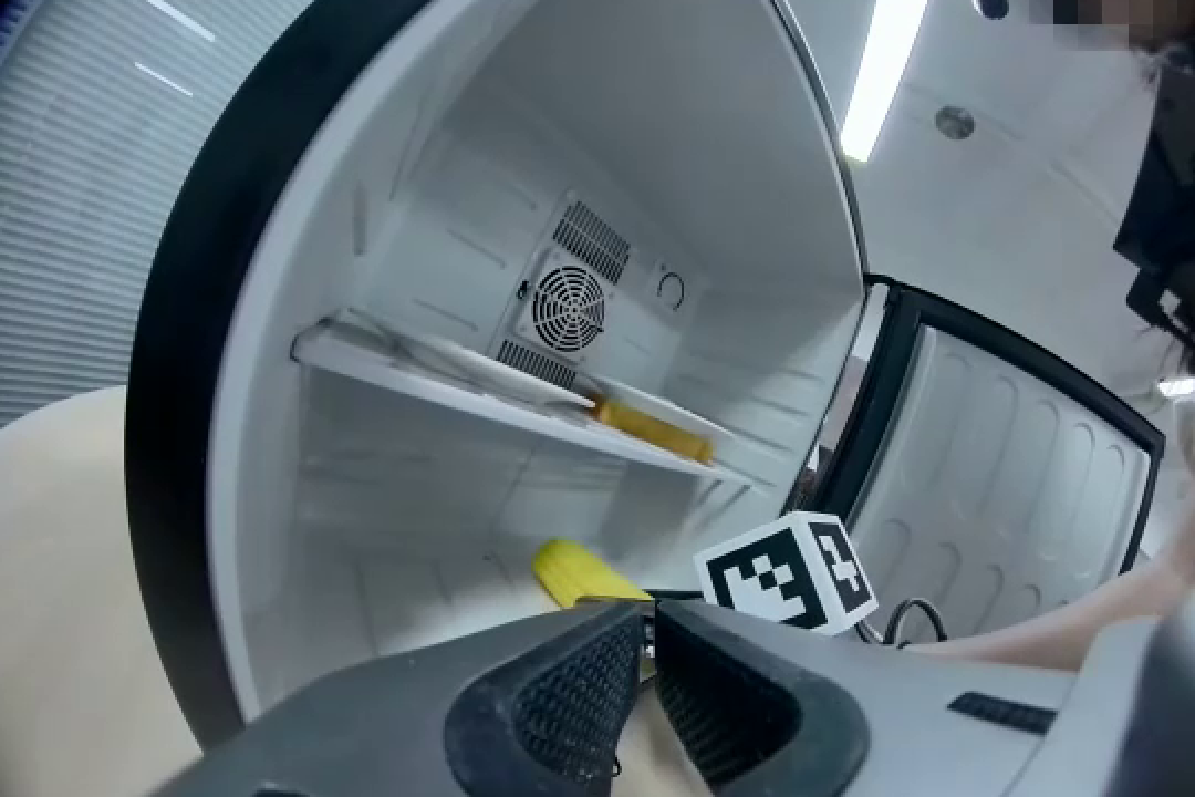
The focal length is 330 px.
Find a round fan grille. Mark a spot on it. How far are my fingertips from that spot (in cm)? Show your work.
Where the fingertips would meet: pixel (663, 584), depth: about 11.0 cm
Round fan grille: pixel (574, 308), depth: about 29.9 cm
Ahead = object depth - fingertip depth = 29.9 - 11.0 = 18.9 cm
Right of the fingertips: about -7.0 cm
Down from the fingertips: about -16.8 cm
Total distance = sqrt(ahead^2 + right^2 + down^2) = sqrt(18.9^2 + (-7.0)^2 + (-16.8)^2) = 26.2 cm
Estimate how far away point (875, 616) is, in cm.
25.4
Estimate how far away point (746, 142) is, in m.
0.183
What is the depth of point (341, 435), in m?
0.204
